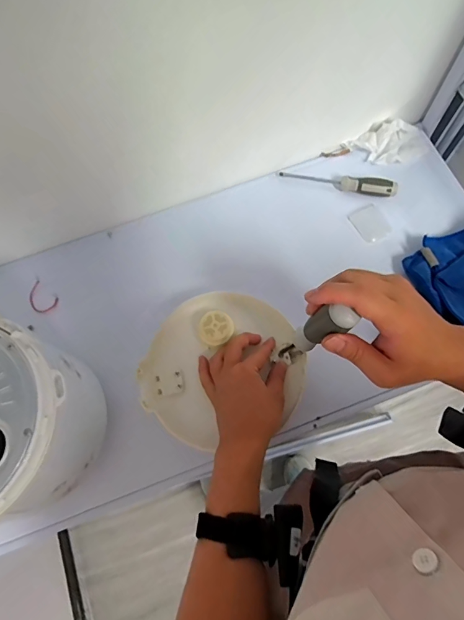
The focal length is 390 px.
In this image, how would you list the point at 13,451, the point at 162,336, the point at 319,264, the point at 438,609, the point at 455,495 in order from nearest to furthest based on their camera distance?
1. the point at 438,609
2. the point at 455,495
3. the point at 13,451
4. the point at 162,336
5. the point at 319,264

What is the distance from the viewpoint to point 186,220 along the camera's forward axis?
2.054 feet

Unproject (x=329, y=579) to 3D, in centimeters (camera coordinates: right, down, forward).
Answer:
(6.8, 18.9, 27.3)

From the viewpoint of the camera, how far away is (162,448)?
0.548 m

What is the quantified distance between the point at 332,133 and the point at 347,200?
171mm

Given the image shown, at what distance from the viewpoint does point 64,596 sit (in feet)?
4.077

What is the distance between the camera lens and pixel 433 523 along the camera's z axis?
11.04 inches

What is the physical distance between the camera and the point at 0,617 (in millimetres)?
1043

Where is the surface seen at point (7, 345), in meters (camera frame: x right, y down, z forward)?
(-0.215, 0.034, 0.373)

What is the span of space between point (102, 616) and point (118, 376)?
1248mm

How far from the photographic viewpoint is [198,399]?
50.7 centimetres

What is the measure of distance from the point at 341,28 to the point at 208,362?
1.885ft

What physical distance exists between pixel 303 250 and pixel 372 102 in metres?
0.304

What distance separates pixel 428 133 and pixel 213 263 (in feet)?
1.496

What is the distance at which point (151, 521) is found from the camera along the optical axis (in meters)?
1.424

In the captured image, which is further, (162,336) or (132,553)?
(132,553)

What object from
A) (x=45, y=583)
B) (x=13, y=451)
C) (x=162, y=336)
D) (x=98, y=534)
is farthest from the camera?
(x=98, y=534)

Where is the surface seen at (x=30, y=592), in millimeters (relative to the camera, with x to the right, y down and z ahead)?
(-597, 833, 1148)

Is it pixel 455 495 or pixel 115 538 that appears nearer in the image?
pixel 455 495

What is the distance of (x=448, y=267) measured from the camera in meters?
0.569

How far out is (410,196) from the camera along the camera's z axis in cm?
62.7

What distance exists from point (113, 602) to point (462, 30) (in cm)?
174.6

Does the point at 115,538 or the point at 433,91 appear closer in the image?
the point at 433,91
